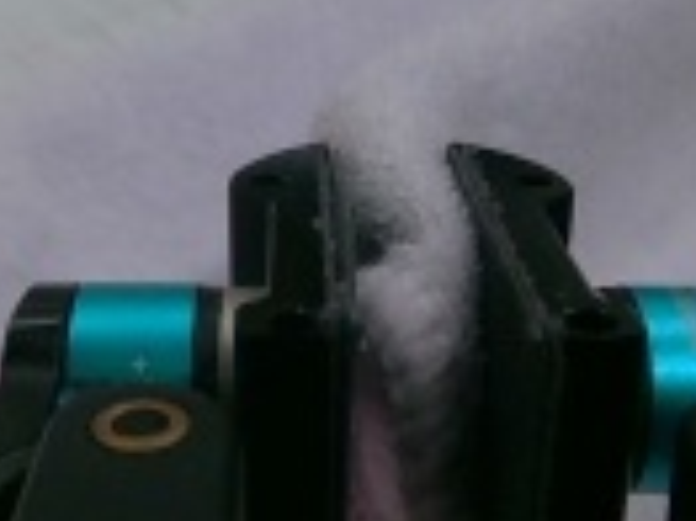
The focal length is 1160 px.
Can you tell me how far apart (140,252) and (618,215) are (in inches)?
3.07

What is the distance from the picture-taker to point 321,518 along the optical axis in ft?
0.263

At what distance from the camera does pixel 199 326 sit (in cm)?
8.3

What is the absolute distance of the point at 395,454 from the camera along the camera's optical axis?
0.089m

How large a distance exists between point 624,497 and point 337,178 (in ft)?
0.119

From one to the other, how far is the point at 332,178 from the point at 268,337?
0.025 metres

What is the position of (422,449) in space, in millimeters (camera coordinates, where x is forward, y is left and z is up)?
(89, -5, -14)

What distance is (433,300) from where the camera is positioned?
91 millimetres

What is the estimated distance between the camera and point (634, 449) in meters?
0.080

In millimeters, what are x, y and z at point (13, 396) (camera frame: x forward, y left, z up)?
(80, 23, -9)

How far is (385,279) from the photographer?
0.092 m

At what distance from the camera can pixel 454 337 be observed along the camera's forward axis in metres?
0.091

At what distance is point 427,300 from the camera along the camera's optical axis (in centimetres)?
9.1

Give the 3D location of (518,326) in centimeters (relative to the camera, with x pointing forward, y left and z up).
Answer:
(8.2, -1.2, -0.5)

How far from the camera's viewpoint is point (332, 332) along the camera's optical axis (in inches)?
3.07
